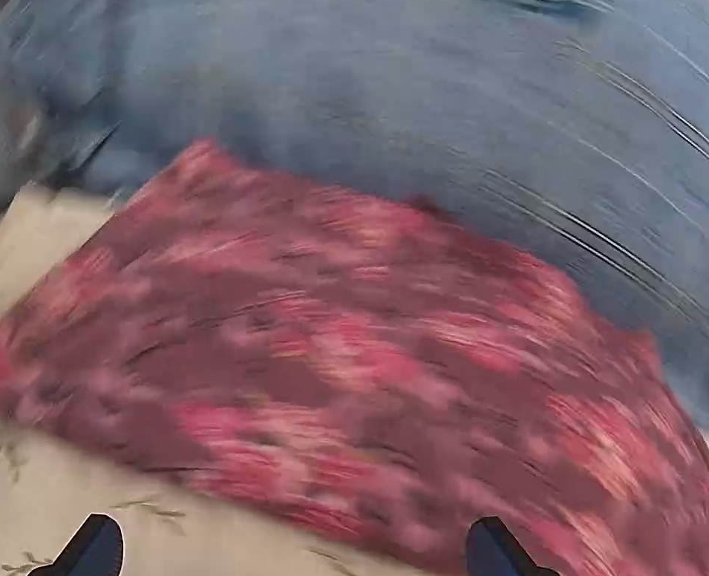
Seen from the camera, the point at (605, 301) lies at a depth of 36.7cm.
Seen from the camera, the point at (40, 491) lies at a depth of 12.0cm.
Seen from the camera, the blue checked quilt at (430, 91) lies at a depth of 34.2cm.
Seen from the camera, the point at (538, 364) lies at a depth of 25.7cm.
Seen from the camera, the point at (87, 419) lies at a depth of 14.9cm.
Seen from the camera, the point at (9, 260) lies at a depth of 21.1cm.
